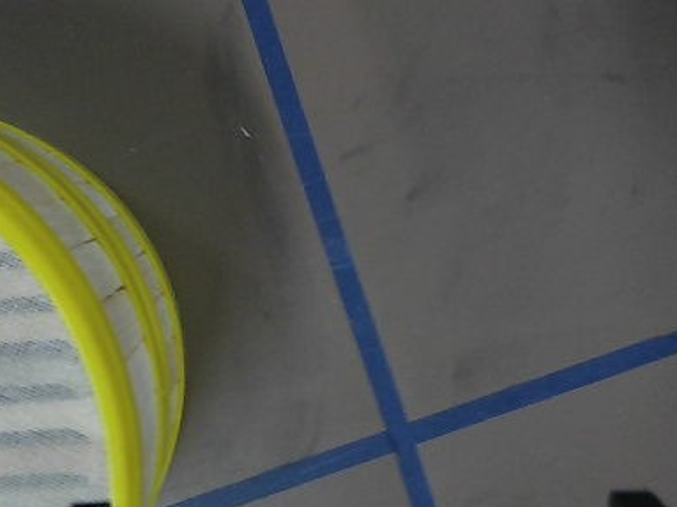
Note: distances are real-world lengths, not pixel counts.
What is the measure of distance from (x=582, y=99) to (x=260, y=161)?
5.31 inches

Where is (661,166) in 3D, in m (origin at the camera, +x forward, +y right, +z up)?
(0.344, 0.134, 0.036)

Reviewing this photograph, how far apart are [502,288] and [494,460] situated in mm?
73

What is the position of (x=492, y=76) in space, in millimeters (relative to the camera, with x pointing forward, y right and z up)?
(335, 63, 73)

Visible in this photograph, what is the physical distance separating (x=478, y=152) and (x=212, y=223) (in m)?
0.113

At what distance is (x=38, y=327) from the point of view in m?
0.241

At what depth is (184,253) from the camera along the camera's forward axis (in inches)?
13.10

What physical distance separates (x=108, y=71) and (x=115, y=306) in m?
0.127

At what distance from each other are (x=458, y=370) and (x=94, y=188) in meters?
0.166

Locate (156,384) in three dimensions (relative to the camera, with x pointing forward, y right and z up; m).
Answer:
(0.262, -0.058, -0.042)

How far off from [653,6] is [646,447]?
18.5cm

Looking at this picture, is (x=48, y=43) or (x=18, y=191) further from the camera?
(x=48, y=43)

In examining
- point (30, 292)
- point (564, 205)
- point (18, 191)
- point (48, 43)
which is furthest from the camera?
point (564, 205)

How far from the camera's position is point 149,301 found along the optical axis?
0.280 meters

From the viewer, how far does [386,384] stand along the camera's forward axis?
346 mm

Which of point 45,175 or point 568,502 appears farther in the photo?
point 568,502

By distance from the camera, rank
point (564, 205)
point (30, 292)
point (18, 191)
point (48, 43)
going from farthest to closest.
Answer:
point (564, 205), point (48, 43), point (30, 292), point (18, 191)

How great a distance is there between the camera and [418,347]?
1.132 feet

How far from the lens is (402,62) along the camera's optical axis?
0.331m

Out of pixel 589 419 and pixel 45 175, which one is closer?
pixel 45 175

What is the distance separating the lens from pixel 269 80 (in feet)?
1.075

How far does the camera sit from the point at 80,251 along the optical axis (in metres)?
0.229

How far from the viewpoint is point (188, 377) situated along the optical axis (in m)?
0.338
